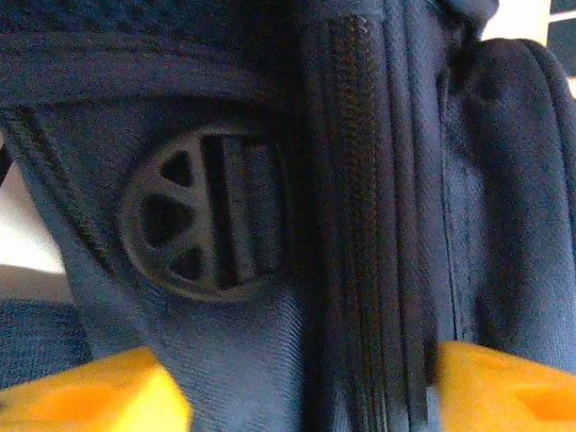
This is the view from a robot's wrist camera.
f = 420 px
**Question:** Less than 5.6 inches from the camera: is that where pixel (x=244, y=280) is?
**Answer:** yes

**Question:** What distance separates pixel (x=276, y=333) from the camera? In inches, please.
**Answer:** around 3.4 inches

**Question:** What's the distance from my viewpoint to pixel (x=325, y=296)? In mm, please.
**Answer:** around 89 millimetres

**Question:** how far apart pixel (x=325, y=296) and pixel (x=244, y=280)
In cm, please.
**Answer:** around 1.8 centimetres

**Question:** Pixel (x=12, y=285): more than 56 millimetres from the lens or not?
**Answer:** yes

